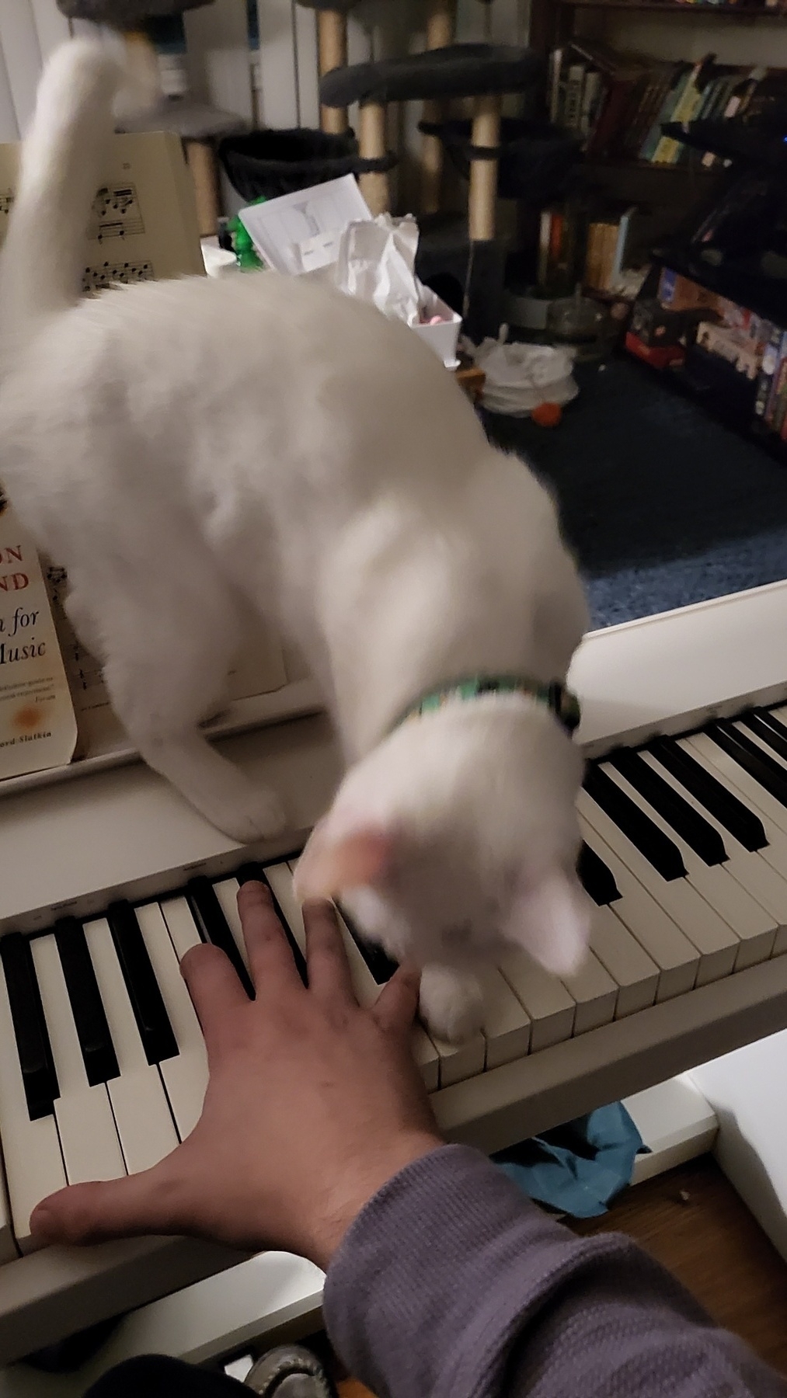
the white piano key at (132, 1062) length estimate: 0.129 meters
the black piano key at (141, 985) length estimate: 0.089 meters
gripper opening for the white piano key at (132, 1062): 0.024 meters
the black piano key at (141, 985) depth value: 0.657 meters
